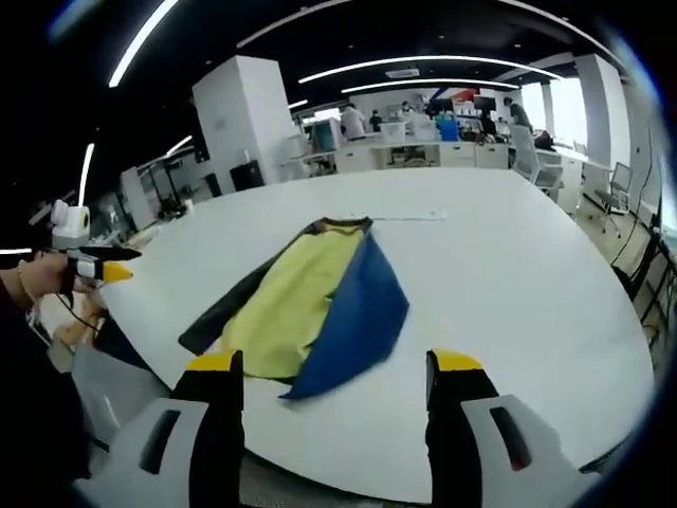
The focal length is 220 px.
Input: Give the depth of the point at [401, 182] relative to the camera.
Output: 83.4 centimeters from the camera.
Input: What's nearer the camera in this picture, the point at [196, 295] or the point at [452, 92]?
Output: It looks like the point at [196, 295] is nearer.
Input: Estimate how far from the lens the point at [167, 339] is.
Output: The depth is 34.4 centimeters.
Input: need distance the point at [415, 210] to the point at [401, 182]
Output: Around 29.3 centimeters, point to point.
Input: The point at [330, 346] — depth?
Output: It's about 25.1 centimeters away.
